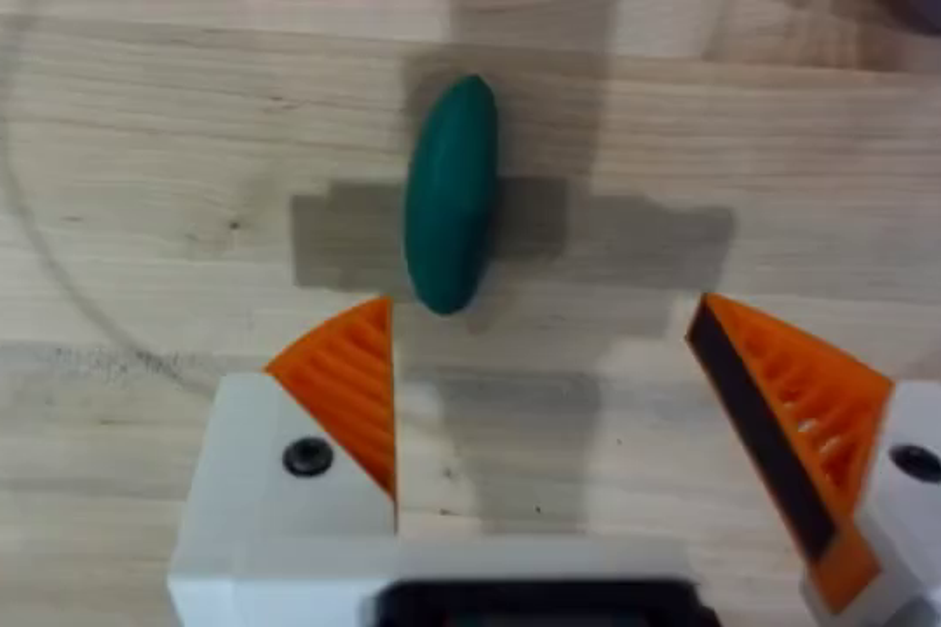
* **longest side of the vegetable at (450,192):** 8.9 centimetres
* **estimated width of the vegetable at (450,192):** 3.5 centimetres
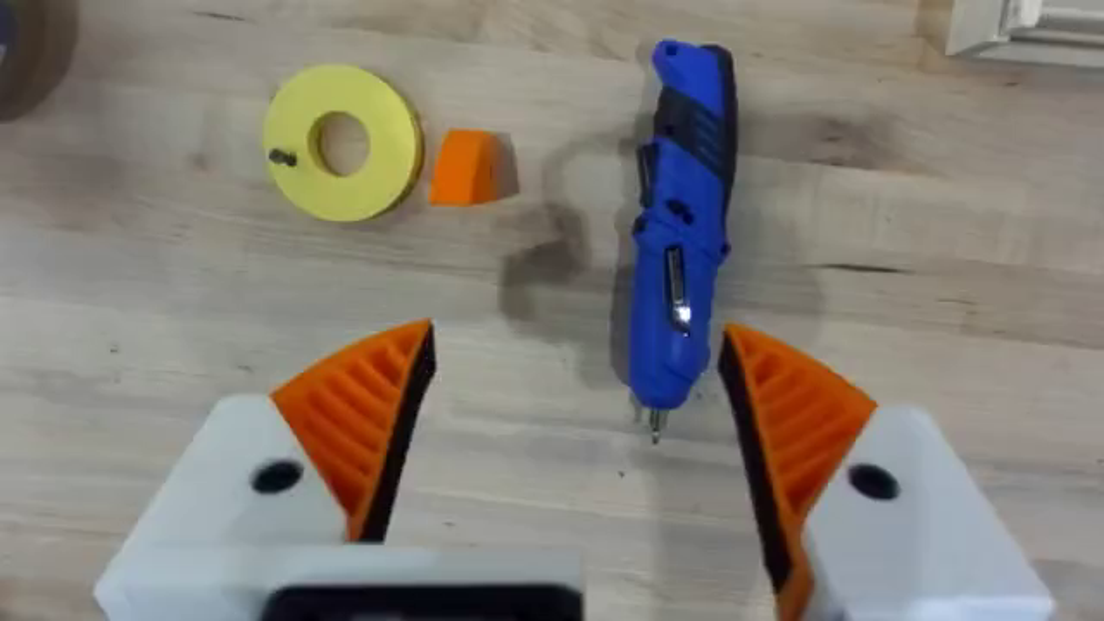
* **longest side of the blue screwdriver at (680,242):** 20.1 centimetres
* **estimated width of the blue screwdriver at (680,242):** 5.3 centimetres
